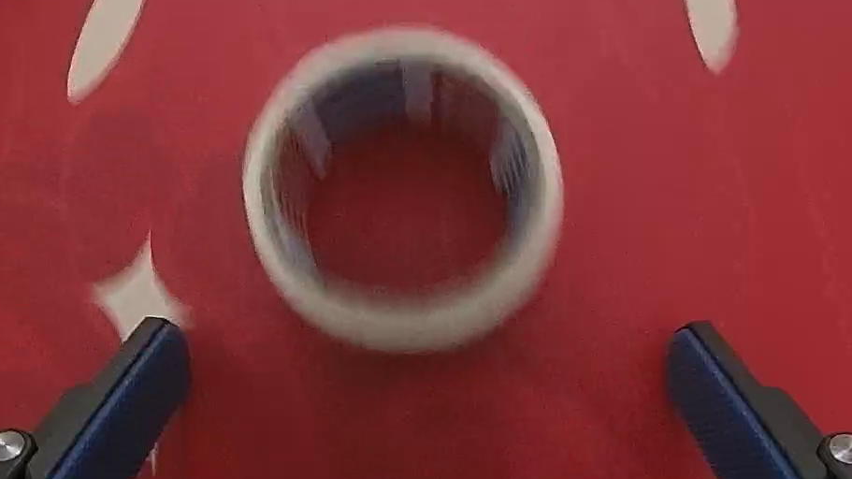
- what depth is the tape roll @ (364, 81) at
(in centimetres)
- Roughly 10.4 cm from the viewpoint.
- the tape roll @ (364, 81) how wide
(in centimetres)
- My estimate is 5.2 cm.
